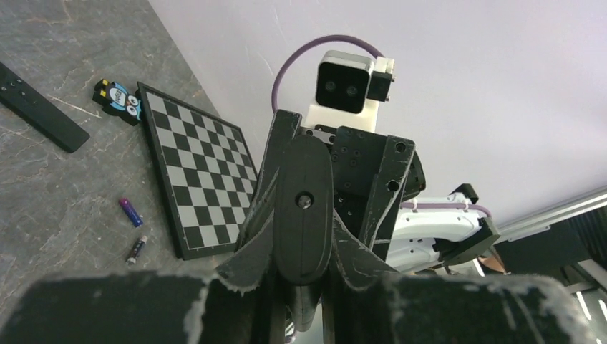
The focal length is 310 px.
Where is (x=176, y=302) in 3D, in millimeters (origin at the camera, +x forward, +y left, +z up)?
(34, 15, -14)

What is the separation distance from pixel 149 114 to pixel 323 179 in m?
0.523

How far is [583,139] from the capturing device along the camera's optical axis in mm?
708

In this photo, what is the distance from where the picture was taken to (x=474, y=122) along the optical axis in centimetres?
73.4

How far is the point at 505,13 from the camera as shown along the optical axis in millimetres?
656

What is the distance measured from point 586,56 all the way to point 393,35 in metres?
0.409

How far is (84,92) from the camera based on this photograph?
444 mm

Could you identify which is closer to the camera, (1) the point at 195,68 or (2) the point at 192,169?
(2) the point at 192,169

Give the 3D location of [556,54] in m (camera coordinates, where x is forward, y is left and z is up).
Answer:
(0.663, -0.538, 0.256)

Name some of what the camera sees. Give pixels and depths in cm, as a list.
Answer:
- bench [71,186]: 36.8 cm

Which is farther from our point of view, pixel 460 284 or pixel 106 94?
pixel 106 94

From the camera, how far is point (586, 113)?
27.17 inches

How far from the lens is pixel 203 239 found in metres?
0.501

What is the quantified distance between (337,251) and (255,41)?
760mm

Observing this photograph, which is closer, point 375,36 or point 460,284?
point 460,284

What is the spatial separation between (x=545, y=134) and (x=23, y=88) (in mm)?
957

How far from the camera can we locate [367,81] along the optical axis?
0.245 metres

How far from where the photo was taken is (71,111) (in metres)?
0.412
